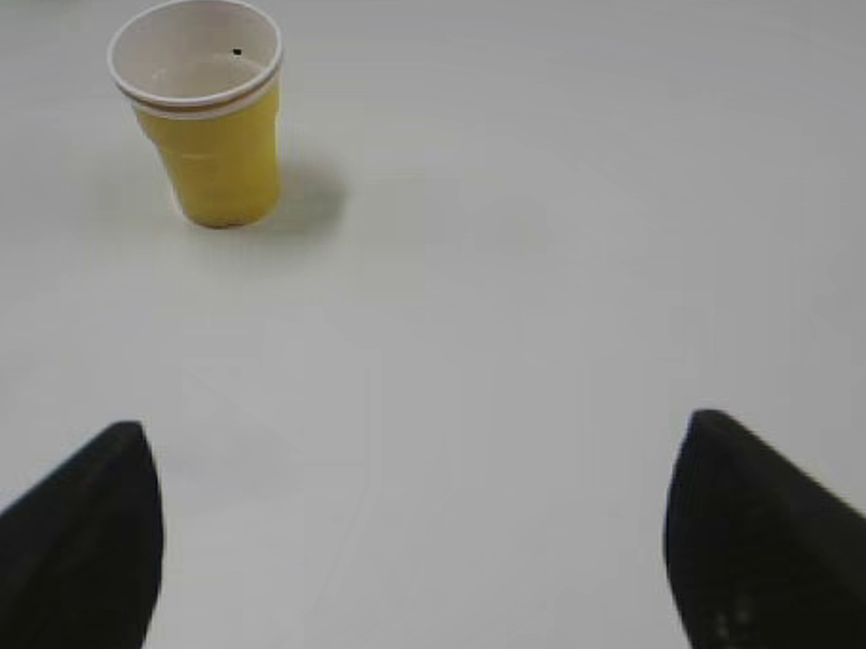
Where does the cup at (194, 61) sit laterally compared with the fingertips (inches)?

Left 3.7 inches

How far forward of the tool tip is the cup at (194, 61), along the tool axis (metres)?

0.320 metres

